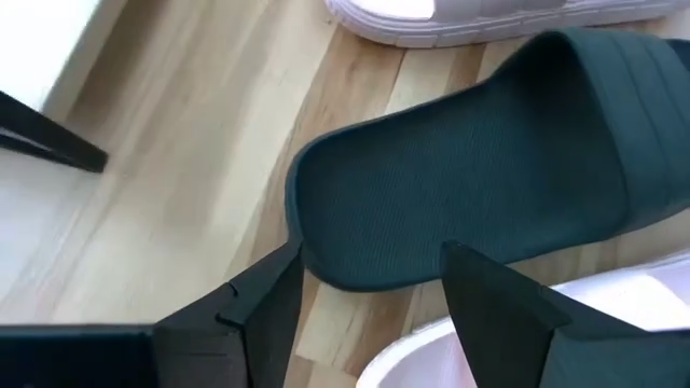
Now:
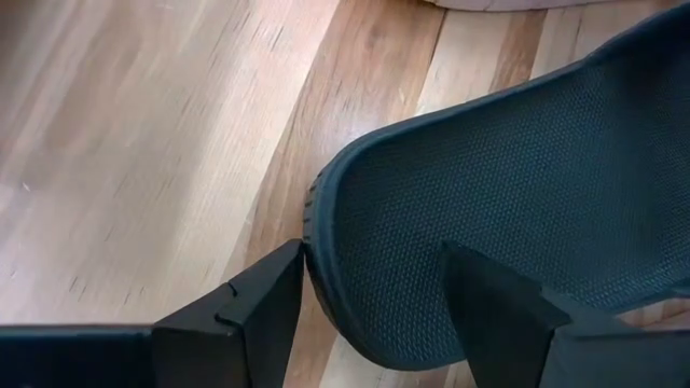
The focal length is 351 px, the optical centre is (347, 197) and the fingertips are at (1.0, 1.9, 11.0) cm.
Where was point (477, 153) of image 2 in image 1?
[407, 147]
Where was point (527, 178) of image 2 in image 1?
[450, 163]
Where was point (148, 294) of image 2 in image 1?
[196, 247]
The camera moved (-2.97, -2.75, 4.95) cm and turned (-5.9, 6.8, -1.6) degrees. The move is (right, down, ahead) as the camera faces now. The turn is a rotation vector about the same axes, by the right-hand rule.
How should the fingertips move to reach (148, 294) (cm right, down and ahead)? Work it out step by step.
Match in image 1: (196, 247)
Lens distortion: small
With the camera's turn undone = (196, 247) rotated by (5.9, -6.8, 1.6) degrees = (144, 207)
Parallax in y = 207 - 294 = -87 px
Pixels from centre = 207 - 197 = 10 px
Depth = (focal length * move down - pixels from centre * move ahead) / parallax = (351 * (-2.75) - 10 * 4.95) / (-87) = (-965.25 - 49.5) / (-87) = -1014.75 / (-87) = 11.7 cm
Right of the camera: about -6.8 cm
Down from the camera: about 3.3 cm
From the fingertips = (right, down, depth) - fingertips = (-6.8, 3.3, 11.7) - (1.0, 1.9, 11.0) = (-7.8, 1.4, 0.7) cm
Would closing now pinch that exact spot? no
